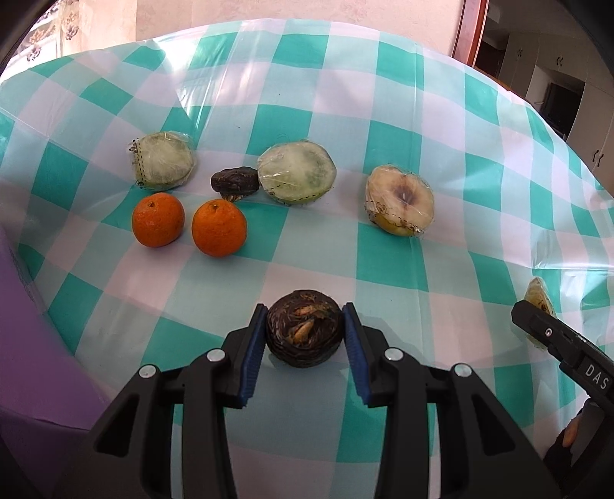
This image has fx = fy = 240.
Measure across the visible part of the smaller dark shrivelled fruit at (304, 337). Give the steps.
Physical size ≈ 3.8 cm
Edges: (304, 289), (304, 367)
Size in the image = 367 - 289 = 78 px
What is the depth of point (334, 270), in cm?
15.7
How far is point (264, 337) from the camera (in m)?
0.11
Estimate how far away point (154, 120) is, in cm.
19.7
